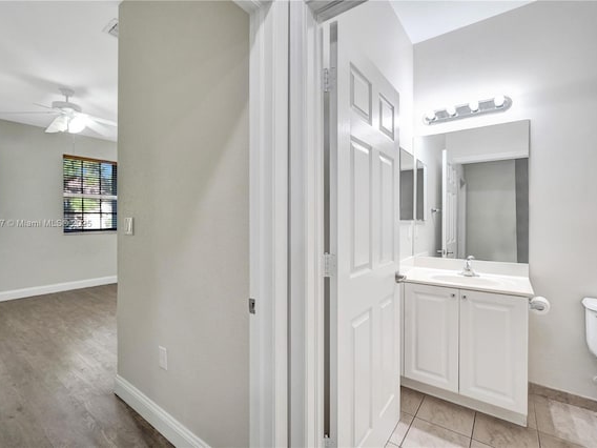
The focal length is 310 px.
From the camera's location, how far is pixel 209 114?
1404 mm

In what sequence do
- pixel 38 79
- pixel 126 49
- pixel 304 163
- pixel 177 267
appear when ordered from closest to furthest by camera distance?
pixel 304 163 → pixel 177 267 → pixel 126 49 → pixel 38 79

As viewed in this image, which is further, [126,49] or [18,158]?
[18,158]

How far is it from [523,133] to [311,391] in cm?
240

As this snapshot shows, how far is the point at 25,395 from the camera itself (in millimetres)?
2087

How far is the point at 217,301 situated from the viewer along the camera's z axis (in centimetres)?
137

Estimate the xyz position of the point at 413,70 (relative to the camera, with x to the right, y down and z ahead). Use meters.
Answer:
(1.04, -1.39, 2.81)

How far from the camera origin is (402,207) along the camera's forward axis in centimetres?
266

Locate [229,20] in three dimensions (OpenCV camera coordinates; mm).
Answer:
(-296, -870, 1313)

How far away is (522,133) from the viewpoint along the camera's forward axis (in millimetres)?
2328

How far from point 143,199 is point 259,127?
3.58 feet

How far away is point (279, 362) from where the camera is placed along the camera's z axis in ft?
3.61

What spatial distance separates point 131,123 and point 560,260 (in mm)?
3039

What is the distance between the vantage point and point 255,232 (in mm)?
1131

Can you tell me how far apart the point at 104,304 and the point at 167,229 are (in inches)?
135

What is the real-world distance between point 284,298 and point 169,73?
1361 millimetres

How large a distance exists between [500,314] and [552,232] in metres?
0.84

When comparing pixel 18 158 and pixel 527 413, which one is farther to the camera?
pixel 18 158

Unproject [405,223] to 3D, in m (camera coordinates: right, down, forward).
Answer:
(0.91, 0.00, 2.64)

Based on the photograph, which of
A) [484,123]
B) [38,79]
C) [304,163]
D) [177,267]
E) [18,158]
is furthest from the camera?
[18,158]

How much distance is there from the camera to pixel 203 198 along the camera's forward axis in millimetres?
1441

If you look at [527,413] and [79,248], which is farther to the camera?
[79,248]

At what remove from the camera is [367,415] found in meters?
1.42
